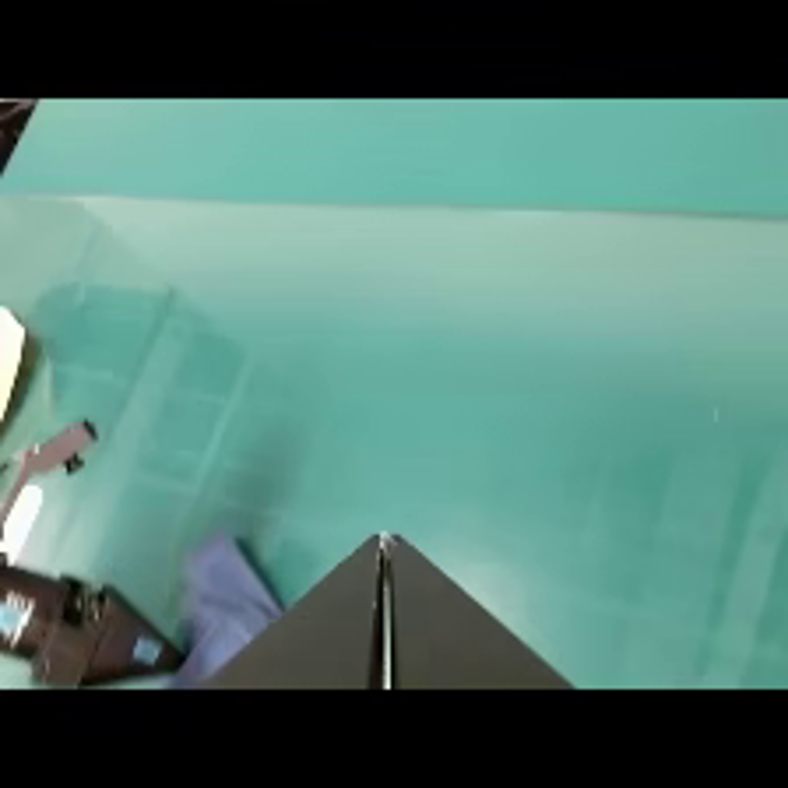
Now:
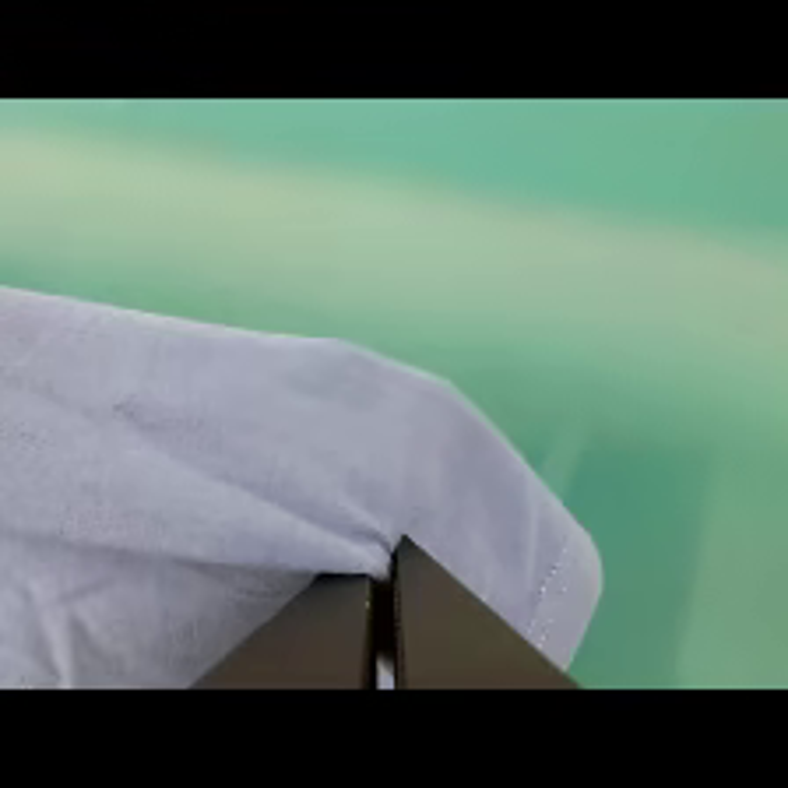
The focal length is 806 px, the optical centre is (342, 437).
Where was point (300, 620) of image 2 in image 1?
on the gripper
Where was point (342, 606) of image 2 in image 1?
on the gripper
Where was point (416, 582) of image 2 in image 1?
on the gripper
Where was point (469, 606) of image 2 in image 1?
on the gripper
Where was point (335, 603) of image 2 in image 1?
on the gripper
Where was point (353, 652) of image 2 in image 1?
on the gripper
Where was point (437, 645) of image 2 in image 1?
on the gripper
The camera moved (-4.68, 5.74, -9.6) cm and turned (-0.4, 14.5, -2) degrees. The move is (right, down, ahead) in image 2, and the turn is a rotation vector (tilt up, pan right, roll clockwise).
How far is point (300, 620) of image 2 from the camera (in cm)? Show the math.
Same point in image 1: it moves with the camera, so can't triangulate
Depth by eye ≈ 12.4 cm
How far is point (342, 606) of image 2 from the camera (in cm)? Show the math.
Same point in image 1: it moves with the camera, so can't triangulate
Depth by eye ≈ 13.0 cm
